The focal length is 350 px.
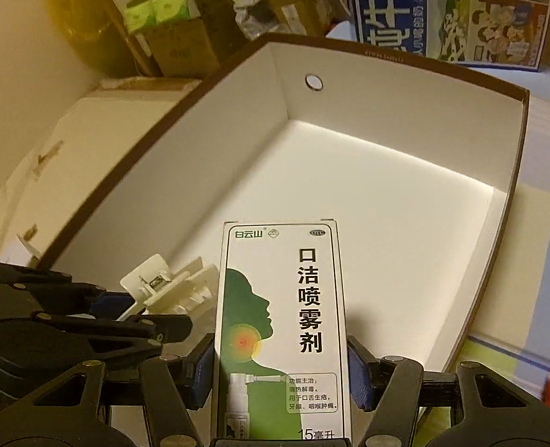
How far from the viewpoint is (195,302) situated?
0.23 metres

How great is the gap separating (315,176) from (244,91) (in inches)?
4.21

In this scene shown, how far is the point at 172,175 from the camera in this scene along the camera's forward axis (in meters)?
0.28

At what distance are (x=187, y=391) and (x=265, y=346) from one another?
0.03 m

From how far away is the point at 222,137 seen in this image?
319mm

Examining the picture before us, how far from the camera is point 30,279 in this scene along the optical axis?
6.59 inches

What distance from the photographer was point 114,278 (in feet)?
0.87

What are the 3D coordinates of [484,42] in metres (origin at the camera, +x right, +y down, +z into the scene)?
(0.271, -0.246, 0.356)

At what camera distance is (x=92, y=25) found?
105.0cm

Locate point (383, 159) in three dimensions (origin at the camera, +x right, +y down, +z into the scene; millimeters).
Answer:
(106, -64, 330)

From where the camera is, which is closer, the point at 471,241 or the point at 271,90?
the point at 471,241

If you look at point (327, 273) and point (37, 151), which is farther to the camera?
point (37, 151)

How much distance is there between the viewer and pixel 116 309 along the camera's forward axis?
0.21 meters

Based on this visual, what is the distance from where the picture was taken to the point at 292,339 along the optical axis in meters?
0.12

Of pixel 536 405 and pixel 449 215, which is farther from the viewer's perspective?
pixel 449 215

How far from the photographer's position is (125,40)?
3.537 ft

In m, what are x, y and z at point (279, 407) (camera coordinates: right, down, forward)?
(0.001, 0.061, 0.105)

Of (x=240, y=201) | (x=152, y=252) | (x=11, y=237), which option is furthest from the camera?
(x=11, y=237)

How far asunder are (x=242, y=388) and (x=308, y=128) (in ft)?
1.04

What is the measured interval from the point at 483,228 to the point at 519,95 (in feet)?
0.39

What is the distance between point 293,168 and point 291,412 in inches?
10.68

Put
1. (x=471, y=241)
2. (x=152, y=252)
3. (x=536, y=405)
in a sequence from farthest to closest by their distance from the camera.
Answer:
(x=152, y=252)
(x=471, y=241)
(x=536, y=405)

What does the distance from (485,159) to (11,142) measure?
1563 millimetres
